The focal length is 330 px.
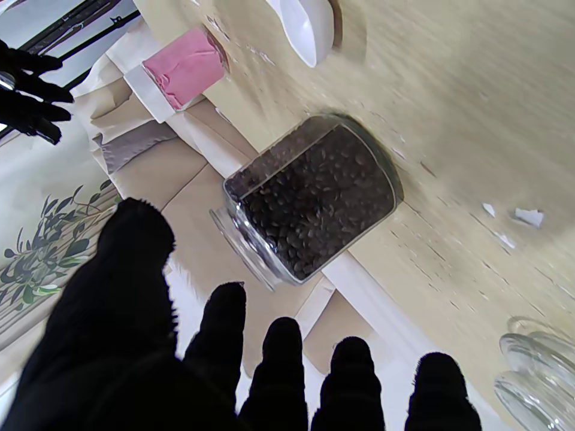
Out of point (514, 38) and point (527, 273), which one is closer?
point (514, 38)

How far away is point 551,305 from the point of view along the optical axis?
8.62 inches

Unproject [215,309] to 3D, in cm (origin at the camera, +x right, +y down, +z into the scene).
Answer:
(-2.7, 3.5, 12.1)

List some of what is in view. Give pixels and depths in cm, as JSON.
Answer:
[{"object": "jar", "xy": [312, 197], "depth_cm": 25.5}, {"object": "lid", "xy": [563, 376], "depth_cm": 20.6}]

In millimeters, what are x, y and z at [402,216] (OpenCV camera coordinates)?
(110, 1, 317)

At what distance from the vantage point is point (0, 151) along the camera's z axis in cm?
99.3

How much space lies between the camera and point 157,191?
0.732 meters

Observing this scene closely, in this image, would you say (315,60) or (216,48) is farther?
(216,48)

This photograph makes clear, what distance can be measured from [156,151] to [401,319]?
66.7 centimetres

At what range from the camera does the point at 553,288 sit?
0.208 m

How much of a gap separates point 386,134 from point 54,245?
0.753 metres

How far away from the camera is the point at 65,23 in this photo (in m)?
2.258

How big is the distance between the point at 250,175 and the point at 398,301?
0.384 meters

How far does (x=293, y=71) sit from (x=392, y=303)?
1.369 ft

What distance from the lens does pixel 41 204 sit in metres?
0.786

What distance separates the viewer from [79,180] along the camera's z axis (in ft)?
2.621

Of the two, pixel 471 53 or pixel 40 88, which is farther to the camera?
pixel 40 88

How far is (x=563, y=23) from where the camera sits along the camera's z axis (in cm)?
11.1
